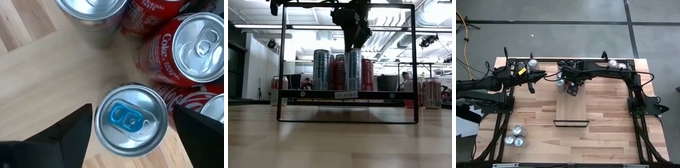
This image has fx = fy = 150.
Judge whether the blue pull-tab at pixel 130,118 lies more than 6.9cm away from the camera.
yes

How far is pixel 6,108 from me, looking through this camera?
Pixel 6,108 has a depth from the camera of 23.2cm.

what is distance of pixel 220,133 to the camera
The camera is separated from pixel 220,133 by 6.2cm.

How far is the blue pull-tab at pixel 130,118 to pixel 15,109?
Measured point to point, the blue pull-tab at pixel 130,118 and pixel 15,109 are 20.2cm apart.

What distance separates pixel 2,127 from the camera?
The distance between the camera and pixel 2,127 comes out to 23.3cm.

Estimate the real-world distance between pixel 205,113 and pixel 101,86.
The estimated distance from pixel 101,86 to pixel 205,113 is 15.1cm.

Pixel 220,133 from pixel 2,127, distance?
The real-world distance between pixel 220,133 and pixel 2,127 is approximately 27.4cm.

